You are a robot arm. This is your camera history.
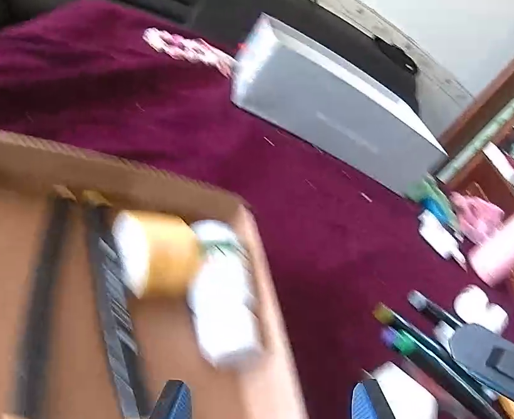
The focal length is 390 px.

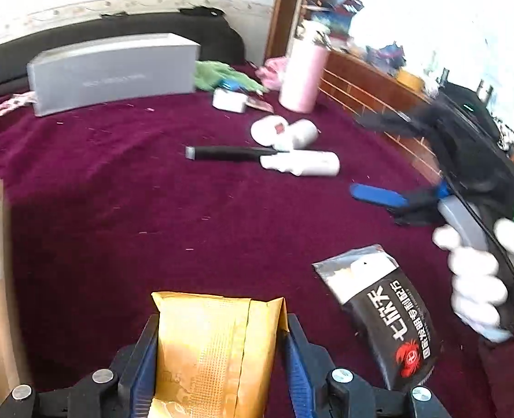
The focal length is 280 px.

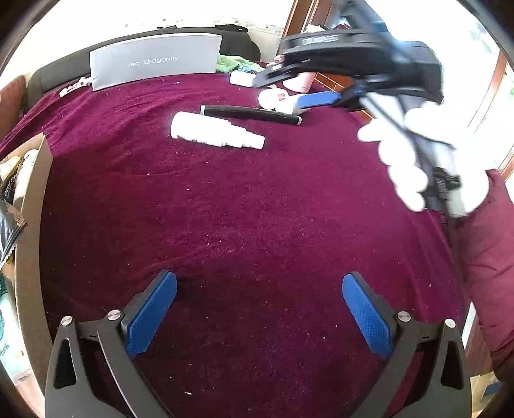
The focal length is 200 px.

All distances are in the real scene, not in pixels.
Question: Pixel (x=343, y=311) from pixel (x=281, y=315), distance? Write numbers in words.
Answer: Five centimetres

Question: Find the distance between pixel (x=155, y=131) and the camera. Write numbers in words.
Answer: Nineteen centimetres

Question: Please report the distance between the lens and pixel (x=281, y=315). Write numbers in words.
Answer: Eleven centimetres

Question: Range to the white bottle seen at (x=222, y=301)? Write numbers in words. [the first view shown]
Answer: Nineteen centimetres

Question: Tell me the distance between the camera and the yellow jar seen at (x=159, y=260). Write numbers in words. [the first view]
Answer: Nineteen centimetres

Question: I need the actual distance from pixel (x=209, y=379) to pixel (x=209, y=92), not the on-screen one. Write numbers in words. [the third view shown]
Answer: Thirty-seven centimetres

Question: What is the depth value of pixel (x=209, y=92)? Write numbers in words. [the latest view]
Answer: Twenty-eight centimetres

